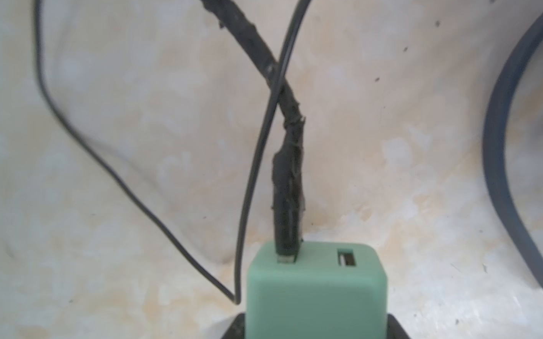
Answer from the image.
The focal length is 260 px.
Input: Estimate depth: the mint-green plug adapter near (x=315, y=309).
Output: 7 centimeters
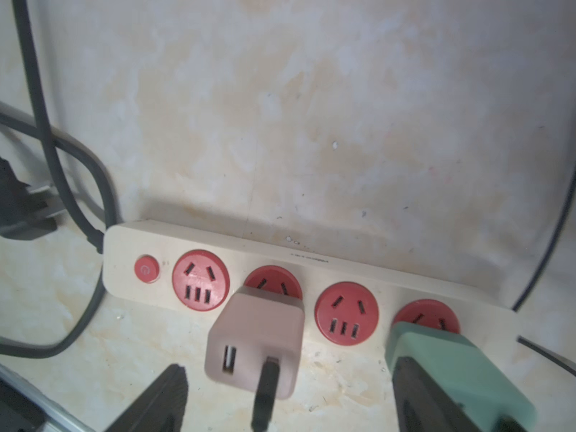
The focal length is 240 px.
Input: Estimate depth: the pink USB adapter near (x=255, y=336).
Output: 10 centimeters
